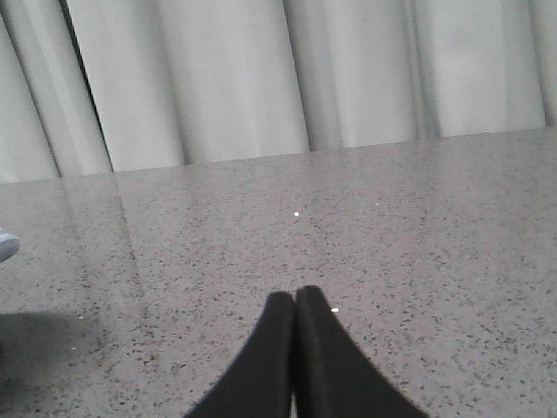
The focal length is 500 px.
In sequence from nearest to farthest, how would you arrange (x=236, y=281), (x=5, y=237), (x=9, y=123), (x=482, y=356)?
(x=482, y=356), (x=5, y=237), (x=236, y=281), (x=9, y=123)

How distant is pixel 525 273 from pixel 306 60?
15.58 inches

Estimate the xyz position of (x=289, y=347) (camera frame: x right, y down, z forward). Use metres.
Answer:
(0.002, 0.024, 0.088)

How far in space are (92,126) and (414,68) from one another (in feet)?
1.372

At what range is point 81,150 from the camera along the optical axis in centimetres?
66.6

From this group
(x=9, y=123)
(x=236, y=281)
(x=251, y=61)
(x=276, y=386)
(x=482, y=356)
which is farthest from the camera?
(x=9, y=123)

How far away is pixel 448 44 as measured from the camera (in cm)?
58.0

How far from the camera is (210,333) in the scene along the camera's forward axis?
11.76 inches

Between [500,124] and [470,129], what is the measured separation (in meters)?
0.035

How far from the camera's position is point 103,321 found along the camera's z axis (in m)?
0.330

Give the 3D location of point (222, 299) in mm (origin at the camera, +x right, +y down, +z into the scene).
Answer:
(-37, 60, 331)

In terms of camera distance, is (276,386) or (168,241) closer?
(276,386)

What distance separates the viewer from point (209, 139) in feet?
2.193

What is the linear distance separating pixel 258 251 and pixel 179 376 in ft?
0.461

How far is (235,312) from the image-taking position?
314mm

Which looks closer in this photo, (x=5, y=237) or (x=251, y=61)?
(x=5, y=237)

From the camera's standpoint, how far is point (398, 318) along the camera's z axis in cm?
28.5

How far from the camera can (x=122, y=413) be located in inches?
9.78

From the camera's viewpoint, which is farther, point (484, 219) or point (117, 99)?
point (117, 99)

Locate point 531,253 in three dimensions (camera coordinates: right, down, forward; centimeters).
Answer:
(16.9, 2.9, 33.0)

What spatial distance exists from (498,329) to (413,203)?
18.5 centimetres

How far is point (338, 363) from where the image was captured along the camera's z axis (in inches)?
3.22

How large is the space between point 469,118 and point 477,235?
28.8 centimetres
